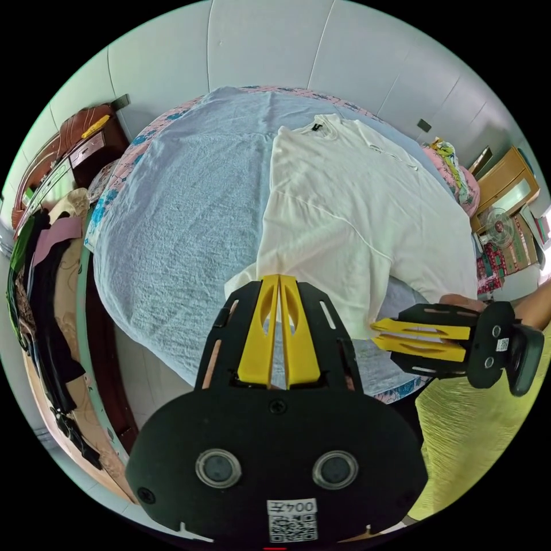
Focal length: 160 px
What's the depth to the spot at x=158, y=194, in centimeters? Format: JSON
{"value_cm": 25.3}
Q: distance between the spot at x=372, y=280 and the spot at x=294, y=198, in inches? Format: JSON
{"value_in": 8.0}
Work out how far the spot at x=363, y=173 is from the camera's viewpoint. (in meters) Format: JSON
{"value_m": 0.339}
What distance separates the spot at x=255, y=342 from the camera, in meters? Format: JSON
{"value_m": 0.073}
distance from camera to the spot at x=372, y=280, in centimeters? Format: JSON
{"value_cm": 25.9}
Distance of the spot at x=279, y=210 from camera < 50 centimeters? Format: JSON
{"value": true}
